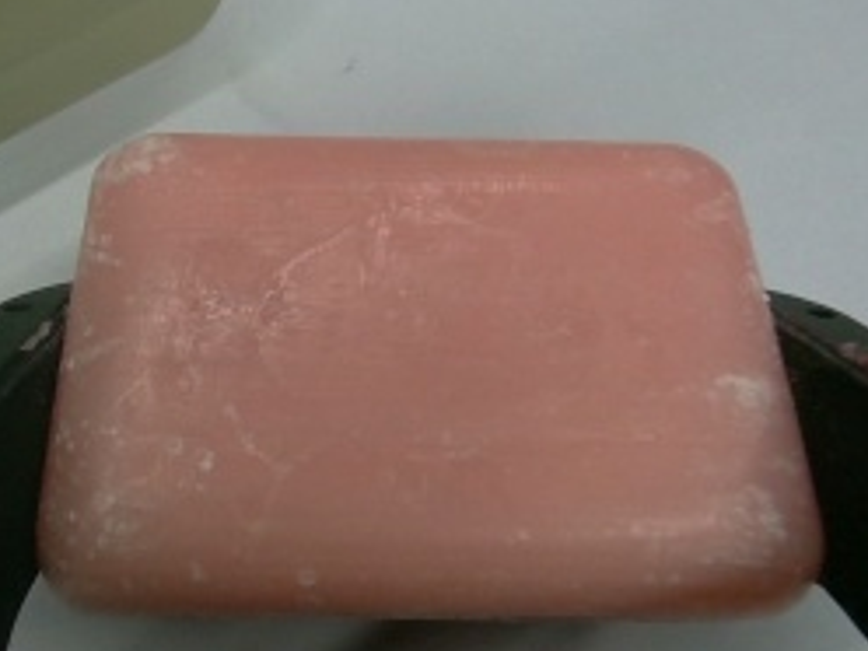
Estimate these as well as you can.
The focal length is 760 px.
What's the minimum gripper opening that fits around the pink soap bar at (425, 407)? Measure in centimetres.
4.8 centimetres
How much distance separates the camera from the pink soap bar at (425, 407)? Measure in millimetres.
72 millimetres
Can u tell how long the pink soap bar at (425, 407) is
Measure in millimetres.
72 millimetres
